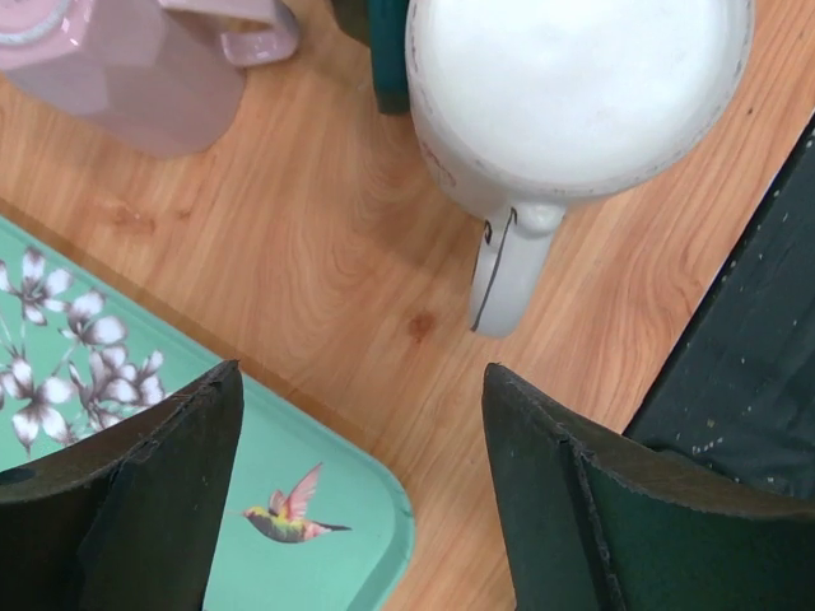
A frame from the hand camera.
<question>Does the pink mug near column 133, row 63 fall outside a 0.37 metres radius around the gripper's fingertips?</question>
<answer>Nope.</answer>
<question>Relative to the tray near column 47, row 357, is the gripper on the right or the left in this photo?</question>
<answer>Right.</answer>
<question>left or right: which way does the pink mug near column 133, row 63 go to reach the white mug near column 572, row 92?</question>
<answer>Right.</answer>
